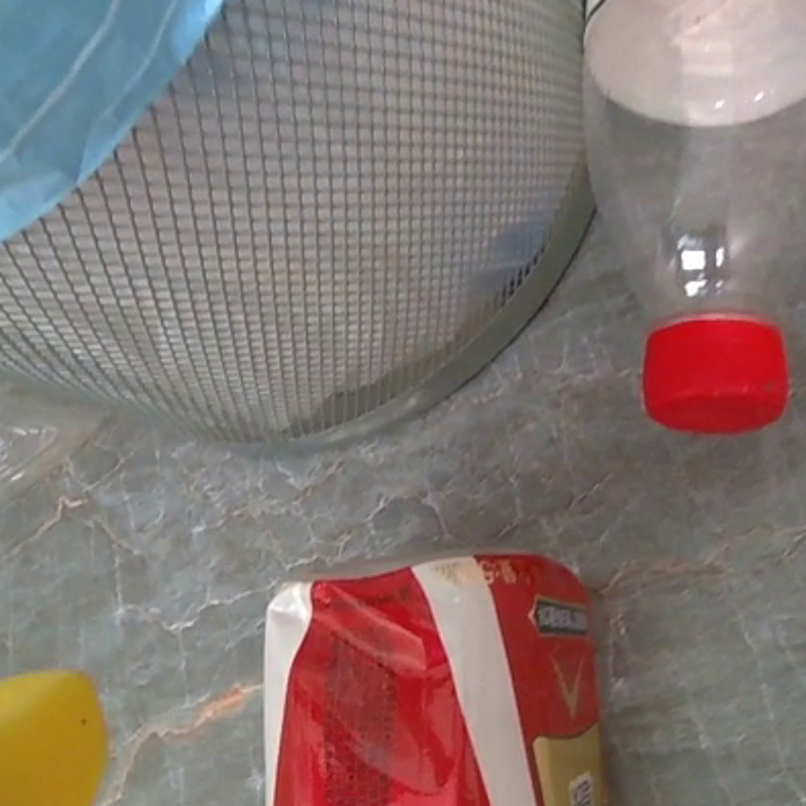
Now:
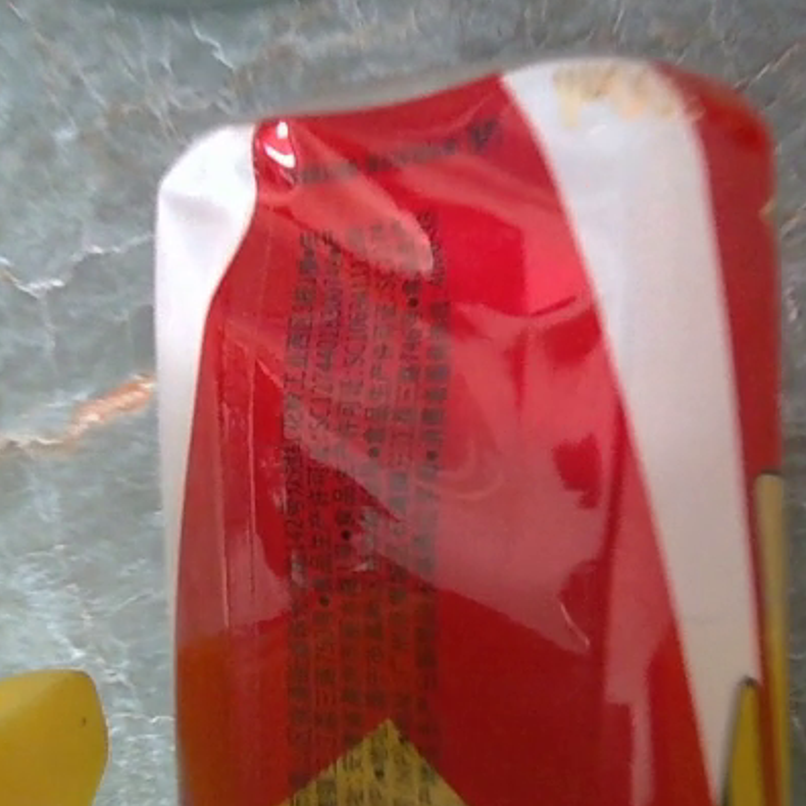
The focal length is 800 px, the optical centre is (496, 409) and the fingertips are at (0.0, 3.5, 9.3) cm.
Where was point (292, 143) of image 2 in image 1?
[328, 591]
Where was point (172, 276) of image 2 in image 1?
[272, 650]
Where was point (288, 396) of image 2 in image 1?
[326, 711]
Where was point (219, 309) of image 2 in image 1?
[295, 668]
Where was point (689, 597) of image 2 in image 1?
[499, 805]
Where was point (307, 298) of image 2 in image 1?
[335, 663]
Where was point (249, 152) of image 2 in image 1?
[309, 594]
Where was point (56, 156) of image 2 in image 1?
[191, 542]
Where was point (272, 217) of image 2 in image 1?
[318, 624]
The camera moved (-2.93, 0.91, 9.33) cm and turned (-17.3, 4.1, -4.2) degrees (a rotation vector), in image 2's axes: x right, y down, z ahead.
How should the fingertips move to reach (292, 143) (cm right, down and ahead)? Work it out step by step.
Same point in image 1: (328, 591)
Lens distortion: small
With the camera's turn undone = (328, 591) rotated by (17.3, -4.1, 4.2) degrees = (267, 333)
Disparity in y = 333 - 143 = 190 px
Pixels from centre = 333 - 409 = -76 px
Depth = (focal length * move down - pixels from centre * move ahead) / disparity = (800 * 0.91 - (-76) * 9.33) / 190 = (728 - (-709.08)) / 190 = 1437.08 / 190 = 7.6 cm
Right of the camera = (x - centre x) * depth / focal length = (292 - 496) * 7.6 / 800 = -1.9 cm
Down from the camera = (y - centre y) * depth / focal length = (143 - 409) * 7.6 / 800 = -2.5 cm
Offset = (right, down, depth) - fingertips = (-1.9, -2.5, 7.6) - (0.0, 3.5, 9.3) = (-1.9, -6.0, -1.7) cm
If I closed now, would that point be between the fingertips? no
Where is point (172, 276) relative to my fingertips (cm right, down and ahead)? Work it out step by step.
Same point in image 1: (272, 650)
Lens distortion: small
With the camera's turn undone = (272, 650) rotated by (17.3, -4.1, 4.2) degrees = (211, 386)
Disparity in y = 386 - 276 = 110 px
Pixels from centre = 386 - 409 = -23 px
Depth = (focal length * move down - pixels from centre * move ahead) / disparity = (800 * 0.91 - (-23) * 9.33) / 110 = (728 - (-214.59)) / 110 = 942.59 / 110 = 8.6 cm
Right of the camera = (x - centre x) * depth / focal length = (172 - 496) * 8.6 / 800 = -3.5 cm
Down from the camera = (y - centre y) * depth / focal length = (276 - 409) * 8.6 / 800 = -1.4 cm
Offset = (right, down, depth) - fingertips = (-3.5, -1.4, 8.6) - (0.0, 3.5, 9.3) = (-3.5, -4.9, -0.7) cm
If I closed now, would that point be between the fingertips? no
